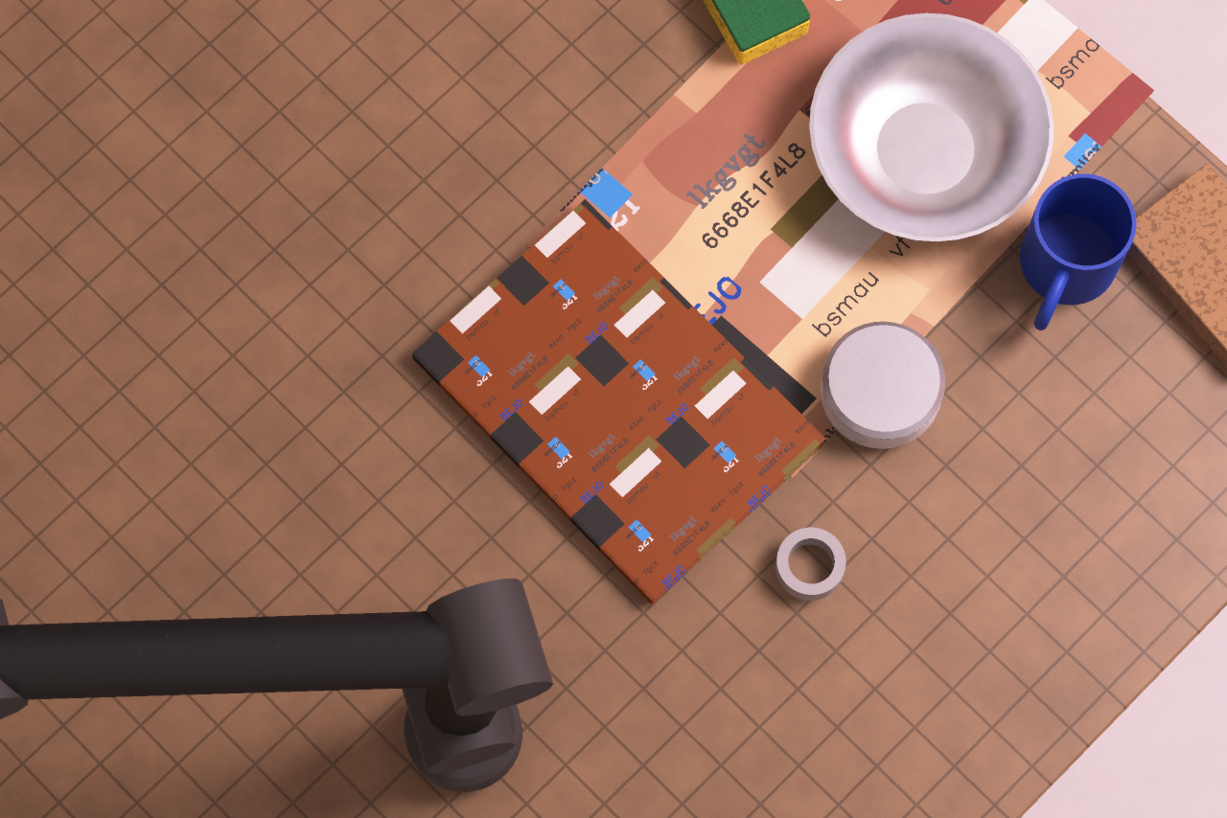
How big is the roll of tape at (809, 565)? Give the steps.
Real span ≈ 5.0 cm
Opposite edges: (799, 598), (821, 530)
Apparent span = √((821 − 799)² + (598 − 530)²) = 71 px
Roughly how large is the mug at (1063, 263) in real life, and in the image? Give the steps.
Real span ≈ 11.2 cm
Opposite edges: (1034, 323), (1106, 179)
Apparent span = √((1106 − 1034)² + (323 − 179)²) = 161 px
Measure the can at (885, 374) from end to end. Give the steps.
Real span ≈ 8.9 cm
Opposite edges: (865, 445), (900, 323)
Apparent span = √((900 − 865)² + (445 − 323)²) = 127 px
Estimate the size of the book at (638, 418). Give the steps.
Real span ≈ 24.5 cm
Opposite edges: (500, 276), (739, 522)
Apparent span = √((739 − 500)² + (522 − 276)²) = 343 px
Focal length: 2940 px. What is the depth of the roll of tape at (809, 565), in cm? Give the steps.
Depth = focal length × real span ÷ apparent span = 2940 × 5.0 ÷ 71 = 207.0 cm
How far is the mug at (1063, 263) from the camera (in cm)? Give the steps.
Depth = focal length × real span ÷ apparent span = 2940 × 11.2 ÷ 161 = 204.5 cm
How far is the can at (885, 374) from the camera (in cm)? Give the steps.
Depth = focal length × real span ÷ apparent span = 2940 × 8.9 ÷ 127 = 206.0 cm
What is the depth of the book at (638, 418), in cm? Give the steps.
Depth = focal length × real span ÷ apparent span = 2940 × 24.5 ÷ 343 = 210.0 cm
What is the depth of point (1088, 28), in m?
3.028
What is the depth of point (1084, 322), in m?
2.078
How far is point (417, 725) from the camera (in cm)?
189.1
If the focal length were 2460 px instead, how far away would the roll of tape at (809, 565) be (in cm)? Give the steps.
Depth = focal length × real span ÷ apparent span = 2460 × 5.0 ÷ 71 = 173.2 cm
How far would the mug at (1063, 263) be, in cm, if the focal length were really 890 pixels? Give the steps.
Depth = focal length × real span ÷ apparent span = 890 × 11.2 ÷ 161 = 61.9 cm
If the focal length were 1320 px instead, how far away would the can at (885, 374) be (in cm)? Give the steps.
Depth = focal length × real span ÷ apparent span = 1320 × 8.9 ÷ 127 = 92.5 cm
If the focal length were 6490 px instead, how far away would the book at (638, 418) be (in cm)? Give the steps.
Depth = focal length × real span ÷ apparent span = 6490 × 24.5 ÷ 343 = 463.6 cm
